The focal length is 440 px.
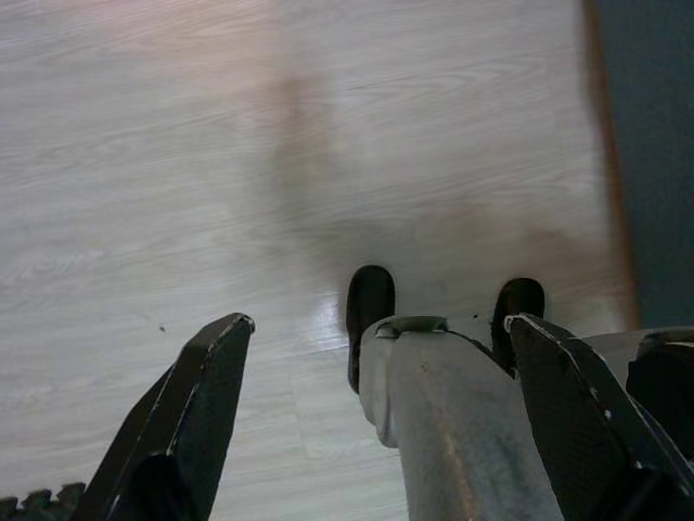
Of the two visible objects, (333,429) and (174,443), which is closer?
(174,443)

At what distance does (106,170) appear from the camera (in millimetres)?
662

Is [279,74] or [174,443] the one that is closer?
[174,443]

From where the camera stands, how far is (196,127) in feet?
2.134

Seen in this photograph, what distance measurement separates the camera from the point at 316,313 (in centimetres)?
67.9

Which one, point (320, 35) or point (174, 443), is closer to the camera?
point (174, 443)

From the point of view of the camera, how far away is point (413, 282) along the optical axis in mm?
674

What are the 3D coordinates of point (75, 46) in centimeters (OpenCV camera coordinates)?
(-40.4, -31.4, 64.6)

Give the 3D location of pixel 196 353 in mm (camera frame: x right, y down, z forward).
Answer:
(-29, 18, 84)

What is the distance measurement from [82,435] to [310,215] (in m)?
0.505

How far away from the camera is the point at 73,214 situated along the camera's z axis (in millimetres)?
667

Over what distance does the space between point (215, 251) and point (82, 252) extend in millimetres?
204

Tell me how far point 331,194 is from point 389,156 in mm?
103

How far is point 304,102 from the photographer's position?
647mm

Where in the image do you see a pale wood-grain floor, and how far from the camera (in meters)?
(218, 142), 0.653 meters

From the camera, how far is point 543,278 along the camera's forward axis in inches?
26.61

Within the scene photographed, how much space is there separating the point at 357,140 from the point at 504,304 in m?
0.332

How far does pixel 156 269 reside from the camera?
26.59 inches
